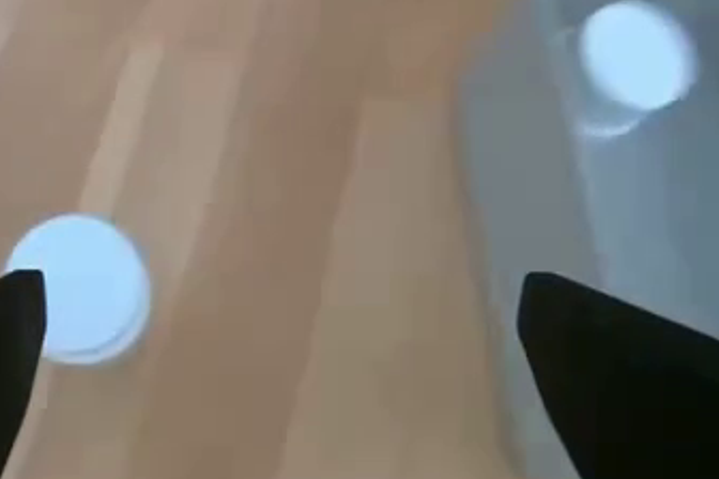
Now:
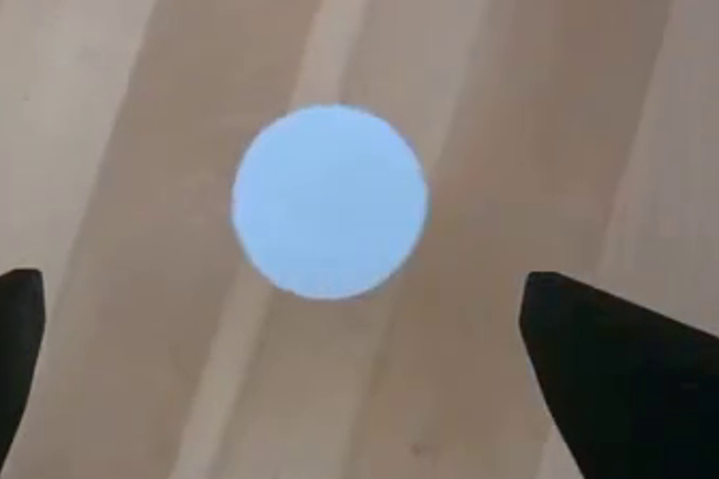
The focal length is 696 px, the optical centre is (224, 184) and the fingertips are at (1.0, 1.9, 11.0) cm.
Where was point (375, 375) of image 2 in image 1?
[136, 436]
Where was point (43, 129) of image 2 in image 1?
out of view
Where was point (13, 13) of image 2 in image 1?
out of view
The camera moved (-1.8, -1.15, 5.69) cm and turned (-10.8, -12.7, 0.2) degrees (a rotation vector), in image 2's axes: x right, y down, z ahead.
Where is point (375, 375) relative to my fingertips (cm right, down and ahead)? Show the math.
In image 1: (136, 436)
Lens distortion: small
With the camera's turn undone = (136, 436) rotated by (10.8, 12.7, -0.2) degrees = (293, 295)
Disparity in x = 293 − 375 = -82 px
Pixels from centre = 293 − 224 = 69 px
Depth = (focal length × move right − pixels from centre × move ahead) ÷ disparity = (696 × (-1.8) − 69 × 5.69) ÷ (-82) = (-1252.8 − 392.61) ÷ (-82) = -1645.41 ÷ (-82) = 20.1 cm
Right of the camera = (x − centre x) × depth ÷ focal length = (375 − 224) × 20.1 ÷ 696 = 4.4 cm
Down from the camera = (y − centre y) × depth ÷ focal length = (375 − 184) × 20.1 ÷ 696 = 5.5 cm
From the fingertips = (right, down, depth) − fingertips = (4.4, 5.5, 20.1) − (1.0, 1.9, 11.0) = (3.4, 3.6, 9.1) cm
If I closed now, would that point be between the fingertips? no
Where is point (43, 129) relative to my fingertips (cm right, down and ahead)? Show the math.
In image 1: out of view, so can't triangulate
Depth by eye ≈ 20.8 cm
Right of the camera = (x − centre x) × depth ÷ focal length = (43 − 224) × 20.8 ÷ 696 = -5.4 cm
Down from the camera = (y − centre y) × depth ÷ focal length = (129 − 184) × 20.8 ÷ 696 = -1.6 cm
From the fingertips = (right, down, depth) − fingertips = (-5.4, -1.6, 20.8) − (1.0, 1.9, 11.0) = (-6.4, -3.5, 9.8) cm
If I closed now, would that point be between the fingertips? no
